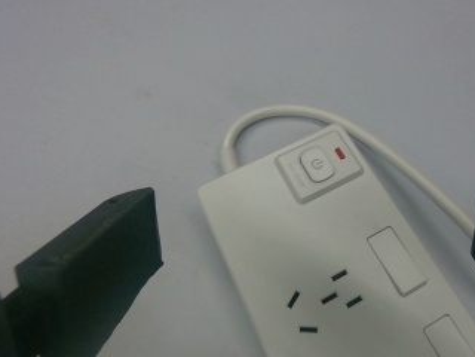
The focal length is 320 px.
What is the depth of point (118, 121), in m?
0.206
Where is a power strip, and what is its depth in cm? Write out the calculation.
Position in the image: (346, 293)
Edge pixels: (250, 316), (417, 238)
Apparent size = √((417 - 250)² + (316 - 238)²) = 184 px
Real size ≈ 8.4 cm
Distance from the camera = focal length × real size / apparent size = 320 × 8.4 / 184 = 14.6 cm
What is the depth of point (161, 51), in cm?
22.8
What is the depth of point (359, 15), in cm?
23.9
